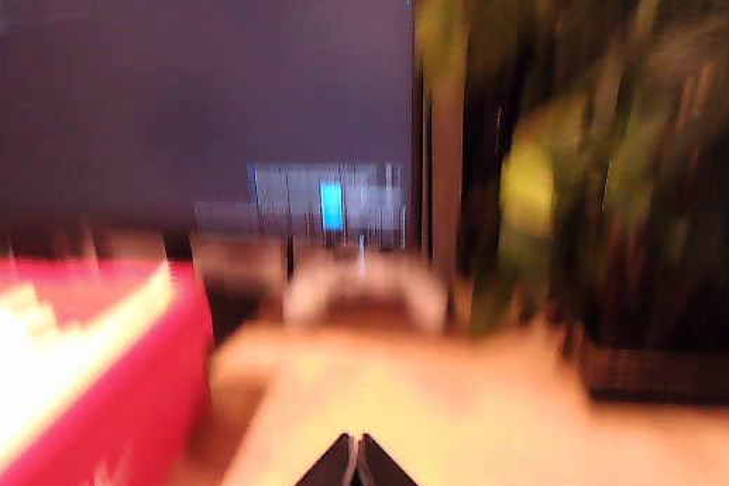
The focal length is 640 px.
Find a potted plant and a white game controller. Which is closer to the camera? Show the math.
Potted plant: pixel (636, 195), depth: about 38.0 cm
White game controller: pixel (388, 278), depth: about 60.5 cm
Depths: 38.0 < 60.5
Closer to the camera: potted plant
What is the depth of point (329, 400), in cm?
49.4
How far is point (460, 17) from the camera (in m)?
0.42
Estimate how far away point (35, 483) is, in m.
0.28
